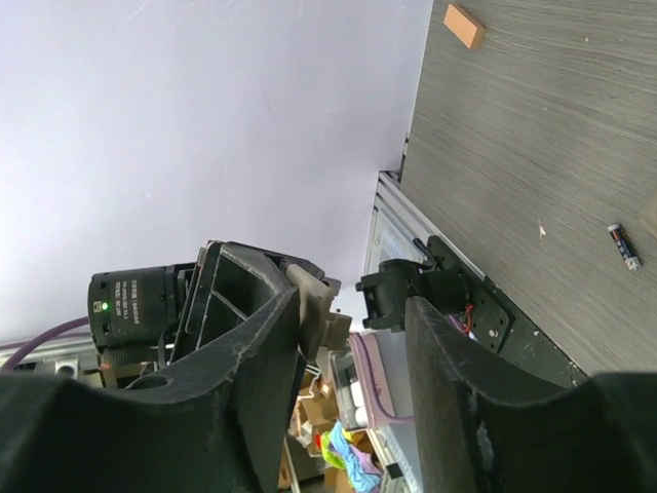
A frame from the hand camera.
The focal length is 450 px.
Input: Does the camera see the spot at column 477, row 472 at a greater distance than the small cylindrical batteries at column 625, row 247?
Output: No.
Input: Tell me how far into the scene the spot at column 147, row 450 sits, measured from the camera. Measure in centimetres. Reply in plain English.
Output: 4.7 cm, roughly.
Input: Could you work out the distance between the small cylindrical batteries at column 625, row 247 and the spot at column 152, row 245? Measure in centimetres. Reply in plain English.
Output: Around 68.6 cm.
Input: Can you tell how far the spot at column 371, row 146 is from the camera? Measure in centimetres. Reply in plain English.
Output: Roughly 79.3 cm from the viewpoint.
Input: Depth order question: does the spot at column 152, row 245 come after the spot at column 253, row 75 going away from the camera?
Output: Yes.
